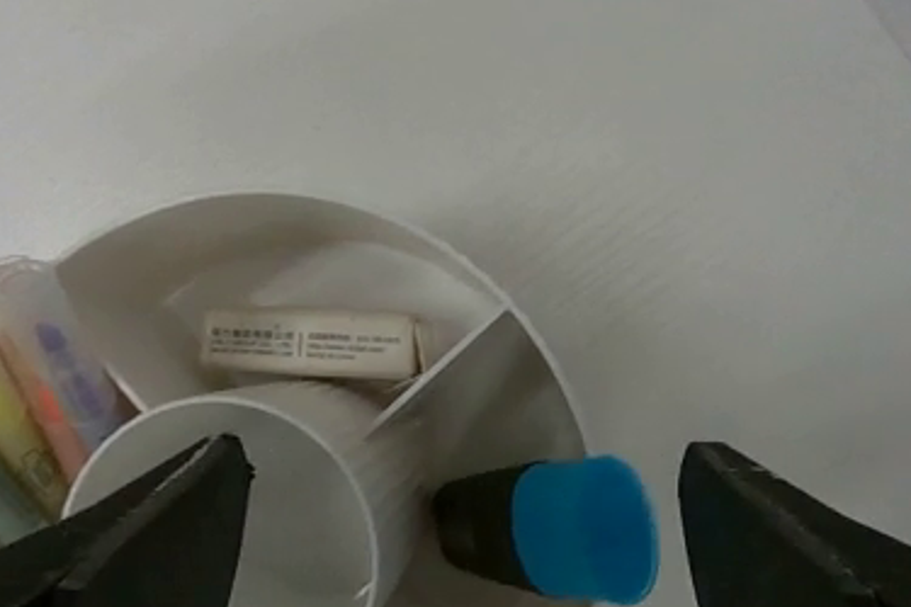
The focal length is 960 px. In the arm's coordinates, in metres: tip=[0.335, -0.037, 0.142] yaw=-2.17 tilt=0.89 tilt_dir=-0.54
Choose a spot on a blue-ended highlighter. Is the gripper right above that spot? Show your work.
Blue-ended highlighter: pixel (550, 528)
Spot straight below the gripper: (497, 415)
Error right in the picture ≈ 0.014 m
Error up in the picture ≈ -0.016 m
Picture right, in the arm's axes = (cos(yaw), sin(yaw)) = (cos(-2.17), sin(-2.17)) = (-0.564, -0.826)
Picture up, in the arm's axes = (-sin(yaw), cos(yaw)) = (0.826, -0.564)
Move = error right * picture right + error up * picture up = 0.014 * (-0.564, -0.826) + (-0.016) * (0.826, -0.564) = (-0.021, -0.003) m
Goal = tip + move = (0.335, -0.037) + (-0.021, -0.003) = (0.314, -0.040) m
Distance to move = sqrt((-0.021)^2 + (-0.003)^2) = 0.021 m
Lined up (within 0.02 m)? 0.021 >= 0.02, so no
